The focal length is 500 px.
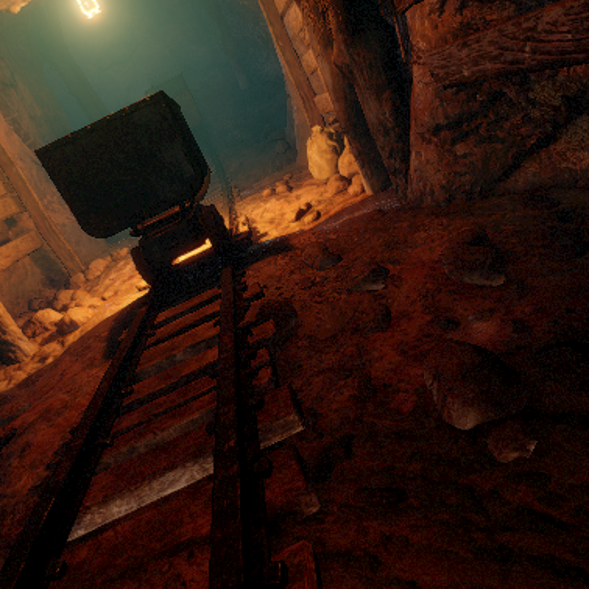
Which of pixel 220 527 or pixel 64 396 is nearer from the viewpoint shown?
pixel 220 527

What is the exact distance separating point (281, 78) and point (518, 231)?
41.8 ft

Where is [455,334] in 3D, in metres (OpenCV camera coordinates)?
(0.73, 0.18, 2.23)

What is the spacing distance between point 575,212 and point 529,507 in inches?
77.1

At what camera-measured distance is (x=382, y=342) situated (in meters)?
2.46

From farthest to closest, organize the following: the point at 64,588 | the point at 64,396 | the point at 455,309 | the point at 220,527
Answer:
the point at 64,396
the point at 455,309
the point at 64,588
the point at 220,527

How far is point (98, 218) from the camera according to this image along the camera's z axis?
3883mm

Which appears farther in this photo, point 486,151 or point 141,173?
point 141,173

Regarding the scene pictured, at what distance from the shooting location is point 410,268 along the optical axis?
2.91 m

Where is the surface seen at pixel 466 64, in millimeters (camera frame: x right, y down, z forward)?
(956, -1272, 2763)

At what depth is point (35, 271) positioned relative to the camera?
7.95 metres

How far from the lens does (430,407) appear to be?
1879 millimetres

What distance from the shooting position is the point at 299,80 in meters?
7.05

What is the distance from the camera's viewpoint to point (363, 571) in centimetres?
118

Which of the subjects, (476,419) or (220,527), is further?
(476,419)

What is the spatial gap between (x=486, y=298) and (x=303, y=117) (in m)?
7.35

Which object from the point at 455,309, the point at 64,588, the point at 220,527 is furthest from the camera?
the point at 455,309

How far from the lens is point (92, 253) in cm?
908

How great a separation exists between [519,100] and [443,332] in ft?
5.32

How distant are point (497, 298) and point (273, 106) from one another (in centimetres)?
1197

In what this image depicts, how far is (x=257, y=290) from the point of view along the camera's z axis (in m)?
3.33

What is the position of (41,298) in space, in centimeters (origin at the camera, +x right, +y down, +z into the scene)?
(-394, 6, 783)

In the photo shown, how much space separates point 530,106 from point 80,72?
41.0 feet
